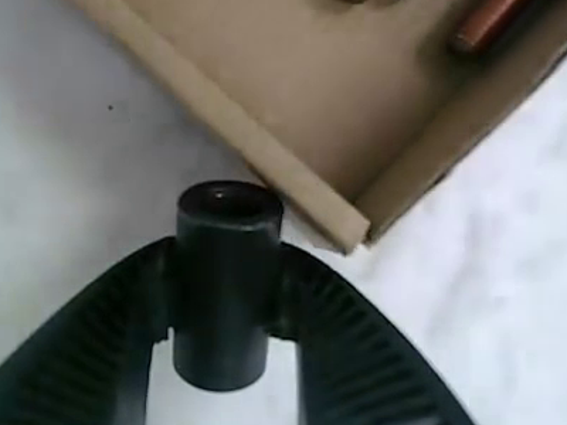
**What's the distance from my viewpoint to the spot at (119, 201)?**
6.0 inches from the camera.

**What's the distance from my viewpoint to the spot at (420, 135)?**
6.0 inches from the camera.

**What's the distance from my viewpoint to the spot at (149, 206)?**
6.0 inches from the camera.

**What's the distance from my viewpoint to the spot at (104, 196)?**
6.0 inches from the camera.

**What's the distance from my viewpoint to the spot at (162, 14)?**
6.0 inches from the camera.

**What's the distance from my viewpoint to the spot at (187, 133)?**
6.0 inches from the camera.

